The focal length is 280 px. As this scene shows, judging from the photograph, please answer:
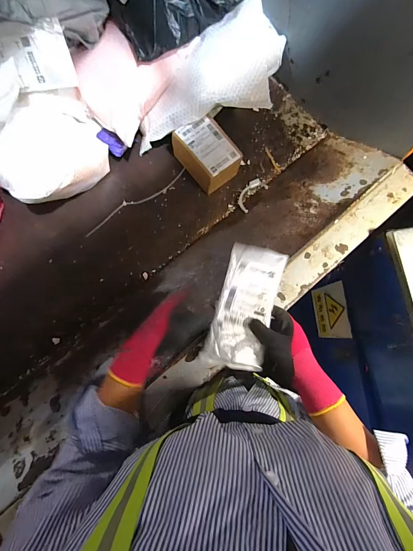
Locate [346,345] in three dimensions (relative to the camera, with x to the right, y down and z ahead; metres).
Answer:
(0.370, 0.183, 0.739)

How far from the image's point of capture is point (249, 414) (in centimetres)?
41.4

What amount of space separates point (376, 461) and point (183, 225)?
20.92 inches

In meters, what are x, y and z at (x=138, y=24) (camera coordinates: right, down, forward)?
(-0.122, -0.448, 0.516)

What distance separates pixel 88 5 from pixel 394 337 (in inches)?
33.60

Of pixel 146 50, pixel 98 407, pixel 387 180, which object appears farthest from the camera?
pixel 387 180

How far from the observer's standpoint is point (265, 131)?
0.703 m

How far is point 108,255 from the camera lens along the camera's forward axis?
628mm

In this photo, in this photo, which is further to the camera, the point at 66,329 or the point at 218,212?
the point at 218,212

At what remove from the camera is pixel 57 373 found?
55.5 cm

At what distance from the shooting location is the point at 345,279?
2.343 feet

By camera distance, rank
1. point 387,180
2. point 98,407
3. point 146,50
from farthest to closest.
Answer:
point 387,180
point 146,50
point 98,407

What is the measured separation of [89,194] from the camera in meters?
0.642

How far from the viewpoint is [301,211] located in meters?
0.596

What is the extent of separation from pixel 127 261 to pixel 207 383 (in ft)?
1.021

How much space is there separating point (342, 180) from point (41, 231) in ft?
2.161

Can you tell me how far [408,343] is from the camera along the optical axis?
523 millimetres

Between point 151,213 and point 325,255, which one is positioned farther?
point 151,213

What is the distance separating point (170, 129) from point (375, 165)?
44.4cm

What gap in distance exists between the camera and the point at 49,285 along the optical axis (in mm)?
614

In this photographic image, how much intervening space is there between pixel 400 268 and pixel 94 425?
56.5 centimetres

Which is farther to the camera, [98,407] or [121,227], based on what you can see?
[121,227]

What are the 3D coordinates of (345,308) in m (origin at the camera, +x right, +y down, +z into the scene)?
(0.356, 0.084, 0.720)
